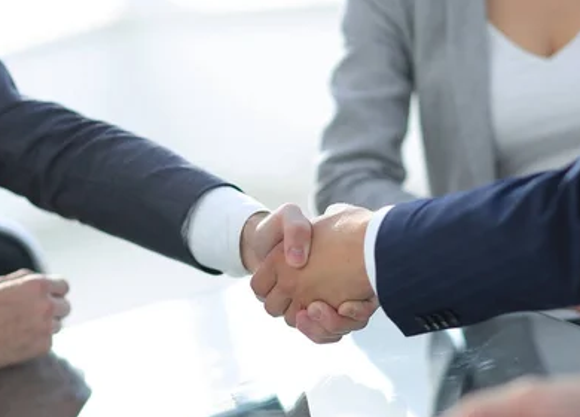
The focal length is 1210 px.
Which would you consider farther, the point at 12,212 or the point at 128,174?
the point at 12,212

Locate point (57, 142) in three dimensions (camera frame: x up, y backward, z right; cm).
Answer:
(9, -170, -33)

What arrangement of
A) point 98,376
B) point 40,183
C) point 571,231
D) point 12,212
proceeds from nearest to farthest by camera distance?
point 571,231 < point 98,376 < point 40,183 < point 12,212

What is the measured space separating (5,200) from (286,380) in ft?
7.90

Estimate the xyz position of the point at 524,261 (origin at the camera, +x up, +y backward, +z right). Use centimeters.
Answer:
(-5, -124, 24)

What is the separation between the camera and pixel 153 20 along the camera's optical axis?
3.85m

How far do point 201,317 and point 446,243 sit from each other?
0.42 meters

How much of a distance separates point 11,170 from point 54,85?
2013mm

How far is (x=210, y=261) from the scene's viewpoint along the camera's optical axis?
1614 millimetres

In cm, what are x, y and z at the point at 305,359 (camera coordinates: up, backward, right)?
(-18, -142, 2)

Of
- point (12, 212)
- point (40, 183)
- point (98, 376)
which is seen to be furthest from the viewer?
point (12, 212)

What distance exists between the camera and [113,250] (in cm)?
361

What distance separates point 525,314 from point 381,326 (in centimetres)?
18

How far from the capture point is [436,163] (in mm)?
1891

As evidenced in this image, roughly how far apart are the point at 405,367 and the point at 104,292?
2.06m

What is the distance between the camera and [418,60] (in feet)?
6.06

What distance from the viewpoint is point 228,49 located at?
12.3 ft

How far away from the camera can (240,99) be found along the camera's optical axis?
3.80m

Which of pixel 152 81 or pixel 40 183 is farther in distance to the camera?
pixel 152 81

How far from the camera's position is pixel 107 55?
382 centimetres

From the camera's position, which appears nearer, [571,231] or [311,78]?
[571,231]

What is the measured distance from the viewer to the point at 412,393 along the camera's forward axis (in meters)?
1.26

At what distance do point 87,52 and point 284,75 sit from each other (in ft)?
2.04
